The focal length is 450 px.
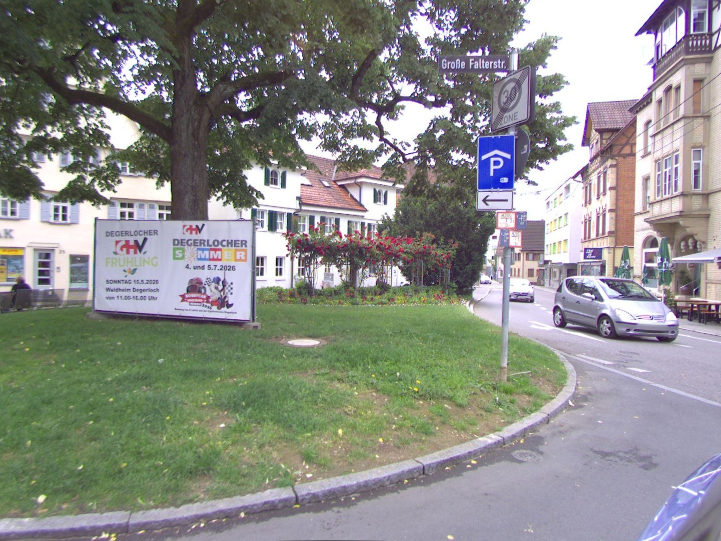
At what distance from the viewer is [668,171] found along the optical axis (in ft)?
74.5

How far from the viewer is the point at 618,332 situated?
11.7 m

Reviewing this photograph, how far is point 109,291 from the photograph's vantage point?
28.2 ft

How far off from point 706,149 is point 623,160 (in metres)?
15.0

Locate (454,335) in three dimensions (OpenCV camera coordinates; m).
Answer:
(1.70, 1.13, 8.29)

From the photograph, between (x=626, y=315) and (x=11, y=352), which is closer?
(x=11, y=352)

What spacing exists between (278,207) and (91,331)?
19883 mm

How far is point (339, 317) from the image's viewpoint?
9986 mm

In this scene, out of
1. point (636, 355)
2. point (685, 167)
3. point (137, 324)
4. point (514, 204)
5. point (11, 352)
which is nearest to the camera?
point (514, 204)

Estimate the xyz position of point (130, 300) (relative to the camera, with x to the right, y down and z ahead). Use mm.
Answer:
(-4498, 559, 8499)

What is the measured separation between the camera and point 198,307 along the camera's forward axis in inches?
325

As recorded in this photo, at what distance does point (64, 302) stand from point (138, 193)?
41.8ft

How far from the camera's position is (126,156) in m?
13.1

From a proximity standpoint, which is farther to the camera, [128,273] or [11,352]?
[128,273]

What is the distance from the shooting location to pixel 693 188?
67.8 feet

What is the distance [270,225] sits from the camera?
2592 centimetres

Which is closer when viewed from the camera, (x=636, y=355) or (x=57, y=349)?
(x=57, y=349)

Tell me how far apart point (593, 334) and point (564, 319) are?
7.83 feet

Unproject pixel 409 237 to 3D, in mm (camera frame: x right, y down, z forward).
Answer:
(2288, -1505, 21421)

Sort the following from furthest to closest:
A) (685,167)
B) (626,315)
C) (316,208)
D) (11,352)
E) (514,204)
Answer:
(316,208)
(685,167)
(626,315)
(11,352)
(514,204)

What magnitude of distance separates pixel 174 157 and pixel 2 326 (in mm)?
4360

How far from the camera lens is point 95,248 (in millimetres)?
8531

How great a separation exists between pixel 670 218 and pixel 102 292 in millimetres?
25570
